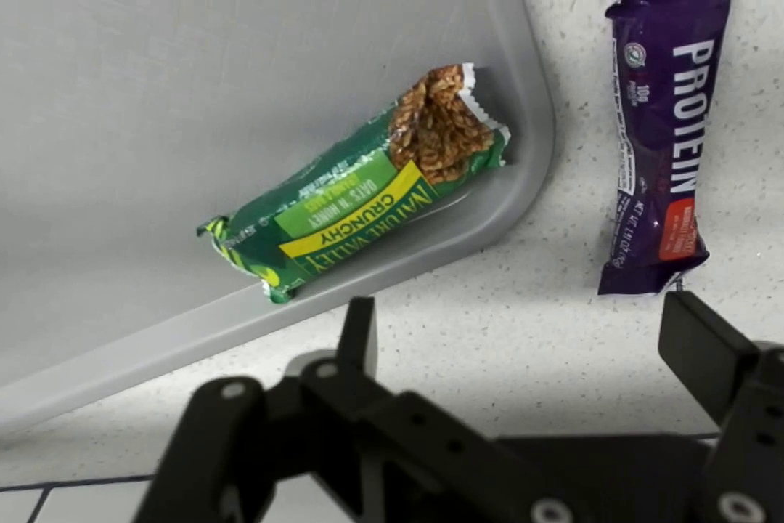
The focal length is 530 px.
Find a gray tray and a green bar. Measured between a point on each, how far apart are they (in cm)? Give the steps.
Gray tray: pixel (131, 108), depth: about 20.4 cm
Green bar: pixel (346, 204), depth: about 20.8 cm
Gap across the image: about 9.0 cm
Depth gap = 20.8 - 20.4 = 0.4 cm
Distance = sqrt(gap across the image^2 + depth gap^2) = sqrt(9.0^2 + 0.4^2) = 9.0 cm
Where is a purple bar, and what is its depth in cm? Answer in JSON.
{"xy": [664, 144], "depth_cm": 20.1}
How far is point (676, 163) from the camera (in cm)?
20.2
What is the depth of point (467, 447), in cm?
8.3
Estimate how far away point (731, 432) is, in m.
0.084
